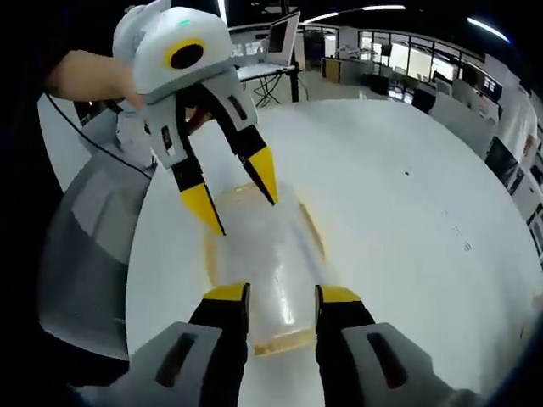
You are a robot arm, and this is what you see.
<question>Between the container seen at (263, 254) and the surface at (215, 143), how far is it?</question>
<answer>36.0 cm.</answer>
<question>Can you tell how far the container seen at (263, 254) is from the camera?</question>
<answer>23.8 cm.</answer>
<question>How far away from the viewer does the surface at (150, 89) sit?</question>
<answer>8.2 cm.</answer>
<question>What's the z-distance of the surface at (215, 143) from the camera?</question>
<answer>45.7 cm.</answer>
